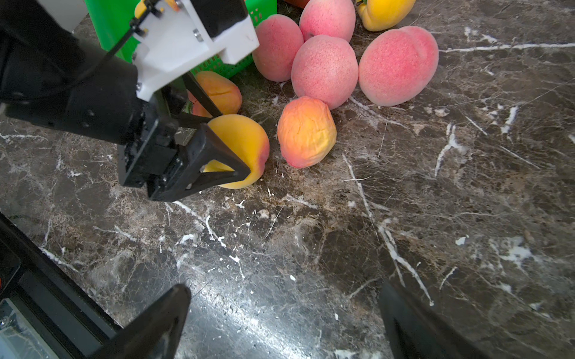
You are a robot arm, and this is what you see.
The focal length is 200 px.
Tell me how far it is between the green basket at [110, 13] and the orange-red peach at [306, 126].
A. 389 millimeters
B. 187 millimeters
A

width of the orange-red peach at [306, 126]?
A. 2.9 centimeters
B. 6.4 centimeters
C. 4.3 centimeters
B

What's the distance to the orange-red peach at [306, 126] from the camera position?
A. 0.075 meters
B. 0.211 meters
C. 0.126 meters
B

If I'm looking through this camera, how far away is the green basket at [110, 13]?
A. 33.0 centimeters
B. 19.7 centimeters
A

